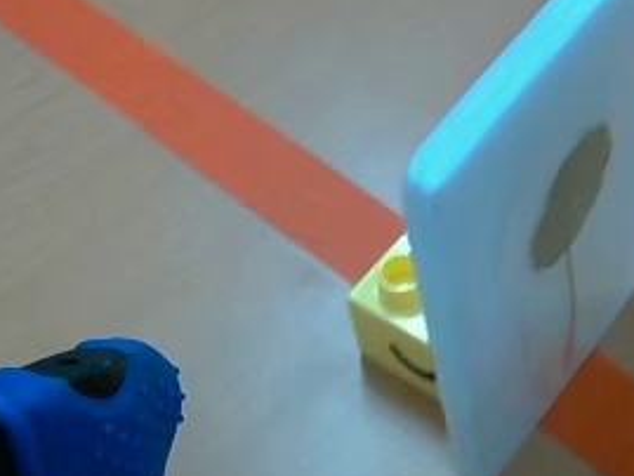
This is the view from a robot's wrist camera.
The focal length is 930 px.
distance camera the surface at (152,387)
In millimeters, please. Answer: 107 millimeters
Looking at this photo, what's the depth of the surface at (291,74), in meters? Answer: 0.22 meters
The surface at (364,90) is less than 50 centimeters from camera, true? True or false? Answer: true
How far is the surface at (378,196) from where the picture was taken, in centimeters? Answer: 19 centimeters
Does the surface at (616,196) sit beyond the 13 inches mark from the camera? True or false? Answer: false
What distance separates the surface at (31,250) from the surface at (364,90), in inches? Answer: 3 inches
